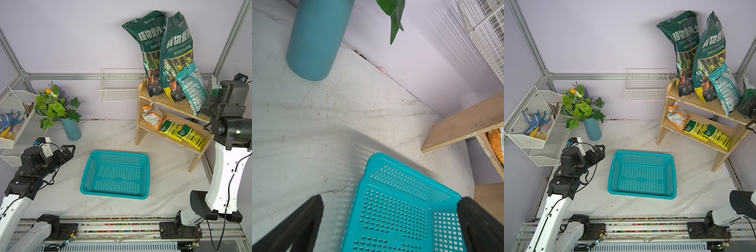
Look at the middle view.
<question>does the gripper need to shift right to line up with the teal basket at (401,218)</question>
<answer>yes</answer>
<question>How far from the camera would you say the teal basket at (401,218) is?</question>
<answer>395 millimetres</answer>
